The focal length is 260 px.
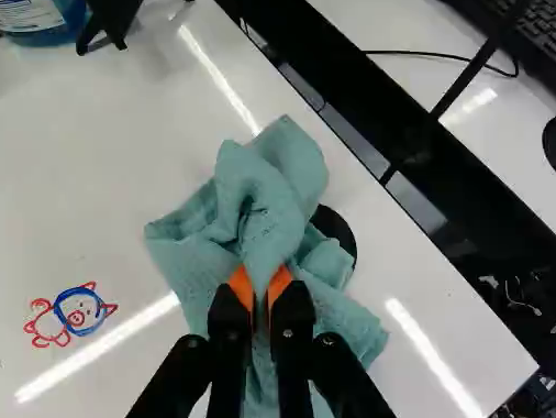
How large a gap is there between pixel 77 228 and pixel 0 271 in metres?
0.080

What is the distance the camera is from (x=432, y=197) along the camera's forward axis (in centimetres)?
29.0

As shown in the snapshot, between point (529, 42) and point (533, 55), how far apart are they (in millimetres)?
14

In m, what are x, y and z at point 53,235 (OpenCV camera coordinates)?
(-0.214, 0.025, 0.233)

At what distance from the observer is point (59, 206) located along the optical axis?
0.798ft

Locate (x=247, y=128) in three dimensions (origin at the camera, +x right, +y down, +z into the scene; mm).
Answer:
(-32, -83, 279)

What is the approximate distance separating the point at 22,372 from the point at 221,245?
0.664 feet

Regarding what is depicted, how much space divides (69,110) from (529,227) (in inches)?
19.06

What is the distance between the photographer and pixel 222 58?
1.017ft

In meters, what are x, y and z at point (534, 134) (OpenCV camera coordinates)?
(0.258, -0.074, 0.282)

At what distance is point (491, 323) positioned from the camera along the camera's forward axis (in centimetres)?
22.1

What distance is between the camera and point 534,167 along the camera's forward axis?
0.269 meters

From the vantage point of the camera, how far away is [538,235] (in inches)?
10.11

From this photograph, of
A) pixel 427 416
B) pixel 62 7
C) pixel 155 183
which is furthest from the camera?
pixel 62 7

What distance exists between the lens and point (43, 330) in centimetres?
20.5

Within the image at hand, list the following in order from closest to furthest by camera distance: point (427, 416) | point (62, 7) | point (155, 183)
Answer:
point (427, 416)
point (155, 183)
point (62, 7)

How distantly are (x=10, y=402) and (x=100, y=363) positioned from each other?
0.081 metres

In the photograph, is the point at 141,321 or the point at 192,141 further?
the point at 192,141

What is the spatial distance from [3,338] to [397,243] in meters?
0.358

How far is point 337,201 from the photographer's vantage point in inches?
9.98

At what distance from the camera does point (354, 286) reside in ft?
0.744

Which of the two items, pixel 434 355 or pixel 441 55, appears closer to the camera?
pixel 434 355

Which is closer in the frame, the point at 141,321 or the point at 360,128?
the point at 141,321
